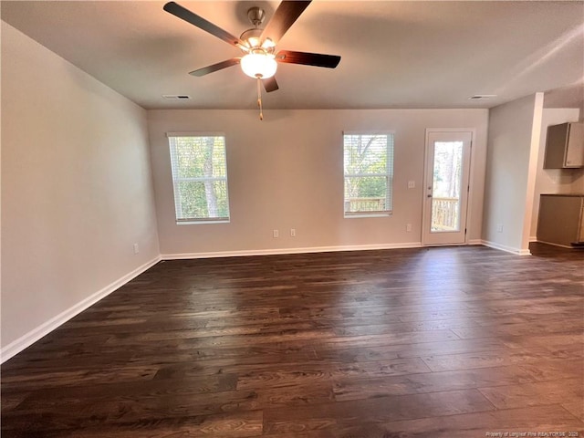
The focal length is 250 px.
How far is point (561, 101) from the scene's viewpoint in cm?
403

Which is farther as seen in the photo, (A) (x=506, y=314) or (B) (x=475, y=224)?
(B) (x=475, y=224)

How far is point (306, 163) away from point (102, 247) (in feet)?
10.0

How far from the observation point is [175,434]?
1194 mm

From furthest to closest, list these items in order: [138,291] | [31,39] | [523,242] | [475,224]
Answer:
1. [475,224]
2. [523,242]
3. [138,291]
4. [31,39]

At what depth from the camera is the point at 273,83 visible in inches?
94.8

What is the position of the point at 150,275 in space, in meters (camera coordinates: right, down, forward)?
(-2.00, 0.79, 3.45)

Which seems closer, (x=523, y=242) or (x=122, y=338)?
(x=122, y=338)

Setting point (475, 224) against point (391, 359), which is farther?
point (475, 224)

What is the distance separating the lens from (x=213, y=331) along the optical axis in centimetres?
206

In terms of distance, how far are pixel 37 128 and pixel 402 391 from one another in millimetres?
3330

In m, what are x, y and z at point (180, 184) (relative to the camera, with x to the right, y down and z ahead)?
(-1.88, -0.58, 4.13)

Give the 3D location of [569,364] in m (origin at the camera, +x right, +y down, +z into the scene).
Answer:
(1.79, 0.94, 1.58)

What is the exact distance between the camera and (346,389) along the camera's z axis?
1438mm

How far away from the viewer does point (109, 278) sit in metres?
2.92

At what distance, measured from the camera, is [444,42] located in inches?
84.7

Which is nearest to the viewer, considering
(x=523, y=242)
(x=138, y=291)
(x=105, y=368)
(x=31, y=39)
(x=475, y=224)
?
(x=105, y=368)

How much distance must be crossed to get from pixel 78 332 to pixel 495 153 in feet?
20.1

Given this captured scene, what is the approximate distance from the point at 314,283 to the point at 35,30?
11.0 feet

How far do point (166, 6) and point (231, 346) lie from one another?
219 cm

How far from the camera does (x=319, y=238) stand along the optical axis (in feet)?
14.4

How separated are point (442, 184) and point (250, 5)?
415 centimetres

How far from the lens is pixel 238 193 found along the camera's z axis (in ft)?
13.6
